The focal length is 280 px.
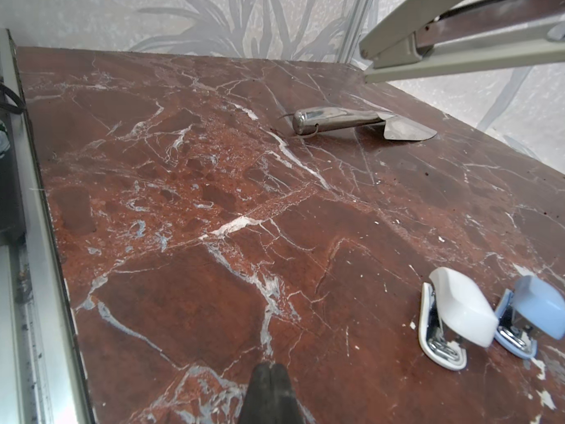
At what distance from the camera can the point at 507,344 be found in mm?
197

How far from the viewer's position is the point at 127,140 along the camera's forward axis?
263 mm

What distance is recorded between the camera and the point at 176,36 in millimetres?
527

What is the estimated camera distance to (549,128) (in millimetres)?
545

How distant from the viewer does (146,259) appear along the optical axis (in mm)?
175

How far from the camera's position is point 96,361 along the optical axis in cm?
12.8

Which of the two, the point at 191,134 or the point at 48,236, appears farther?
the point at 191,134

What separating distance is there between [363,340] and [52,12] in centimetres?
58.4

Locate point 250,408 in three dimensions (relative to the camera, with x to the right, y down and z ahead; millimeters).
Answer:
(-8, 47, 70)

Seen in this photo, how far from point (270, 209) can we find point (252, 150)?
0.306 feet

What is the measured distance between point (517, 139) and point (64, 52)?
0.797 m

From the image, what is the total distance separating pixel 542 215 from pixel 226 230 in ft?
1.322

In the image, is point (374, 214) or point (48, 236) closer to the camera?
point (48, 236)

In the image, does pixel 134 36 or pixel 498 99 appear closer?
pixel 134 36

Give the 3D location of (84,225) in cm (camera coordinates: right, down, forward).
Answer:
(-13.5, 0.9, 18.1)

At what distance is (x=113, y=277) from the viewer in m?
0.161

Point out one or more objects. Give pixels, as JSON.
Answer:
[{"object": "large stapler", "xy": [500, 50]}]

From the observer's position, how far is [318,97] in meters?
0.496
